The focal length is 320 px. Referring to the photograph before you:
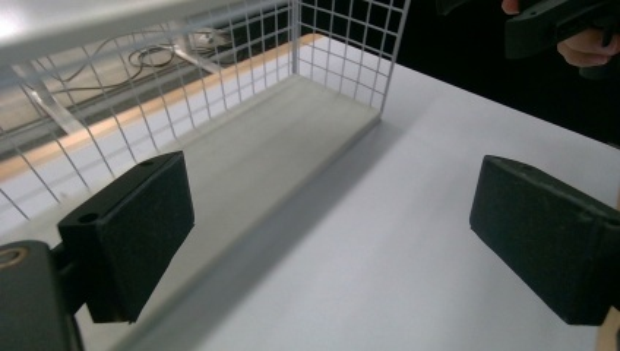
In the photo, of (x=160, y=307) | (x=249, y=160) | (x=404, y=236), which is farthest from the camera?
(x=249, y=160)

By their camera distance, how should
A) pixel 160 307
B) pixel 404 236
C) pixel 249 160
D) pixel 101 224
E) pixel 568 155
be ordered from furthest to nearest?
pixel 568 155 → pixel 249 160 → pixel 404 236 → pixel 160 307 → pixel 101 224

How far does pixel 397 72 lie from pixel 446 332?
0.415 meters

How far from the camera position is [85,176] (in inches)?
13.02

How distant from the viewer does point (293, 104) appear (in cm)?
42.3

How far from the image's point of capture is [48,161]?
1.132ft

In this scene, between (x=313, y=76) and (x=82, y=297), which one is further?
(x=313, y=76)

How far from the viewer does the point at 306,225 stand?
1.002 ft

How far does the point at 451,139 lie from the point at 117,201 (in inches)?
16.41

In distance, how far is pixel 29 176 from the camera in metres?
0.328

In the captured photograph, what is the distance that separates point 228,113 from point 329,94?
14.2 centimetres

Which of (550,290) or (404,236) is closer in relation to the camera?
(550,290)

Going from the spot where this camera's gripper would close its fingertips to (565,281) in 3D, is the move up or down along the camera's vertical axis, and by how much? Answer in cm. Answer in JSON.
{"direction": "down", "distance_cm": 2.0}

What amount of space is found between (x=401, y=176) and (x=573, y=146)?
25.8cm

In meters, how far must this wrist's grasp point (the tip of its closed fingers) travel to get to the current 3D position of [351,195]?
0.227

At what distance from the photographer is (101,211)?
6.1 cm

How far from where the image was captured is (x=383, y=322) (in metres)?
0.245

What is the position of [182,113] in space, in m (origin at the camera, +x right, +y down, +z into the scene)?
(-0.170, -0.083, 0.420)

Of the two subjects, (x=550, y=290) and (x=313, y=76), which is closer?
(x=550, y=290)

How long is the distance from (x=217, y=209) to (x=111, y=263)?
0.237m

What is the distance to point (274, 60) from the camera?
0.527 meters

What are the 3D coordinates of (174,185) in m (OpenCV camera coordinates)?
(-0.036, 0.002, 0.084)

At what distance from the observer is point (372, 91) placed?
0.481 meters

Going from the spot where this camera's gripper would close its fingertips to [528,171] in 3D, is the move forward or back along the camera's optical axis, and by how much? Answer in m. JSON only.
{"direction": "back", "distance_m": 0.032}

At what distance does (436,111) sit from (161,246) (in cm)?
45.0

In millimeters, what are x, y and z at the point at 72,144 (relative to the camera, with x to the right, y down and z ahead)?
(-277, -37, 367)

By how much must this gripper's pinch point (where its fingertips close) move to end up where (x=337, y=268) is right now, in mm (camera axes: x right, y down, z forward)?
(13, 78, 164)
